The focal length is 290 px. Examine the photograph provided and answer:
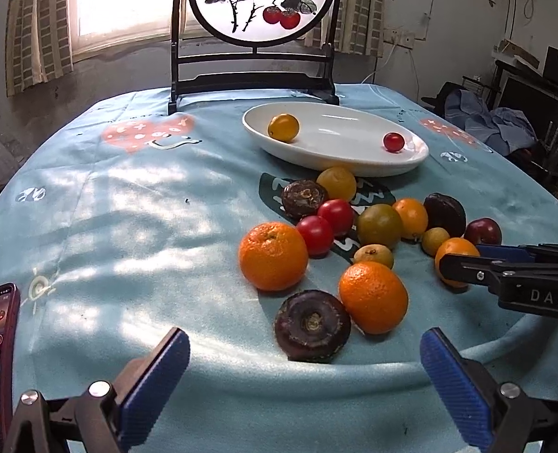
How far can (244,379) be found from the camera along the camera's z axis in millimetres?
123

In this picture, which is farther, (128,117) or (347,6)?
(347,6)

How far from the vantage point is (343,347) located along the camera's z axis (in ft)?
0.474

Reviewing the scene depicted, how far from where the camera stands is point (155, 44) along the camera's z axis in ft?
3.059

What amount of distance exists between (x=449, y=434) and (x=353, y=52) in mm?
1236

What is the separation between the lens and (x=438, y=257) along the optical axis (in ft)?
0.645

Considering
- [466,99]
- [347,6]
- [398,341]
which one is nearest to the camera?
[398,341]

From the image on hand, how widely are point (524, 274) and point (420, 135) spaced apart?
418 mm

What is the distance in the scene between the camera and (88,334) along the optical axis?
0.444 ft

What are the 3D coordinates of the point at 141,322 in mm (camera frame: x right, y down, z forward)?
(-87, 58, 158)

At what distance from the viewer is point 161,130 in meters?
0.412

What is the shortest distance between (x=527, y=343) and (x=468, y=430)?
0.150 meters

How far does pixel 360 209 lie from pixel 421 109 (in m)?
0.556

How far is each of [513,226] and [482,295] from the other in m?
0.155

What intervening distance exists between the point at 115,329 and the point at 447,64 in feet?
5.812

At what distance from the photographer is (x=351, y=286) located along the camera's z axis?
153 millimetres

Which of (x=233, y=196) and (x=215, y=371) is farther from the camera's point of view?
(x=233, y=196)

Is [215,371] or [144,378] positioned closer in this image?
[144,378]

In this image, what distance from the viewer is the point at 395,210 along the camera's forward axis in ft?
0.720

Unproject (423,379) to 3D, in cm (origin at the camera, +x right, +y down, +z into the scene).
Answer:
(8.0, 8.5, 12.9)

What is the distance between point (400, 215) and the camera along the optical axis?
9.09 inches

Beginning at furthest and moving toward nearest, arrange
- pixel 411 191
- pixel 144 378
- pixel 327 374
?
pixel 411 191 → pixel 327 374 → pixel 144 378

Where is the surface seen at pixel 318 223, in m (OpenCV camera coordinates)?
(0.029, -0.002, 0.213)
